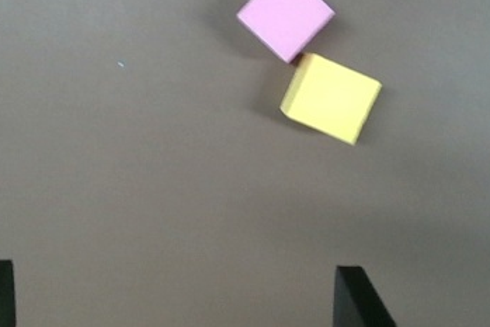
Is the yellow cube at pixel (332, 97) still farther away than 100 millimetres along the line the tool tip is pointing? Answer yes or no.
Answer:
Yes
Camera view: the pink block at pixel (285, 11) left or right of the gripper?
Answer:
The pink block at pixel (285, 11)? right.
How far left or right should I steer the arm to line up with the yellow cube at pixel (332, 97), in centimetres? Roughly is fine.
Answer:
12 centimetres to the right, more or less.
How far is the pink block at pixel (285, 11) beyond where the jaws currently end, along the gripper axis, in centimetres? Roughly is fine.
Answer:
Close to 31 centimetres.
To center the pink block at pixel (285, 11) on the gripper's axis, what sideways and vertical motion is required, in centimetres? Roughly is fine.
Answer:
Go 8 centimetres to the right and 10 centimetres up.
